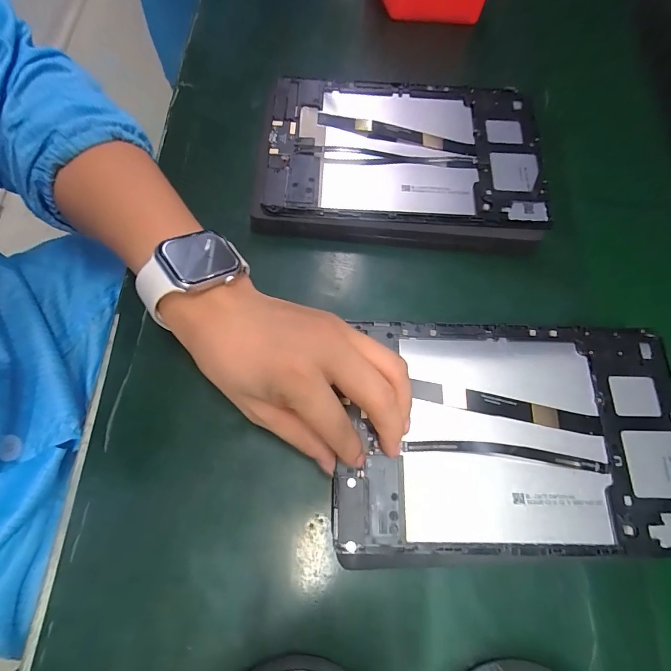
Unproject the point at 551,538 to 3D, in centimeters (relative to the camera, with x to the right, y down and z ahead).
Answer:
(13.4, 12.7, 23.0)

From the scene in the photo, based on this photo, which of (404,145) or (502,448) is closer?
(502,448)

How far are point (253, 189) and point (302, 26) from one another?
0.339m

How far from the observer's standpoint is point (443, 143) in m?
0.328

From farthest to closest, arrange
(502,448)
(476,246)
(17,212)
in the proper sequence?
(17,212), (476,246), (502,448)

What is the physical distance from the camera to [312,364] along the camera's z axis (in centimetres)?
19.5

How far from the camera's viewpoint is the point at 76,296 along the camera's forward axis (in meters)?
0.344

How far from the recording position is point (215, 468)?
0.263m

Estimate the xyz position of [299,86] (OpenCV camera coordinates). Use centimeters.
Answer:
(-3.3, -22.8, 34.0)

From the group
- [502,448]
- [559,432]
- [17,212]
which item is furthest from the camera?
[17,212]

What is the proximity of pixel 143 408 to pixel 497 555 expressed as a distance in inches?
10.17

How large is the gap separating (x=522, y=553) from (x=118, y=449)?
10.87 inches

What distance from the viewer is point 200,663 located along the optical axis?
22.3cm

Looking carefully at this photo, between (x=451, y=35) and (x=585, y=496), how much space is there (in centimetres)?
59.7

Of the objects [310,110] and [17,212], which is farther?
[17,212]

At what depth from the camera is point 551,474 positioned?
241mm

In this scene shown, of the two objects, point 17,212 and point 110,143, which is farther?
point 17,212

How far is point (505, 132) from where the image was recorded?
0.334 m

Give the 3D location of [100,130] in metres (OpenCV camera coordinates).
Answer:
(-0.158, -0.138, 0.249)

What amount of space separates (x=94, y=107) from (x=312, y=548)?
330mm

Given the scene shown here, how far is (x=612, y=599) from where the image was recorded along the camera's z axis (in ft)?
0.804

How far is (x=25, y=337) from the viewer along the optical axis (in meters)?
0.306

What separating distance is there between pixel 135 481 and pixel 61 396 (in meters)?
0.111
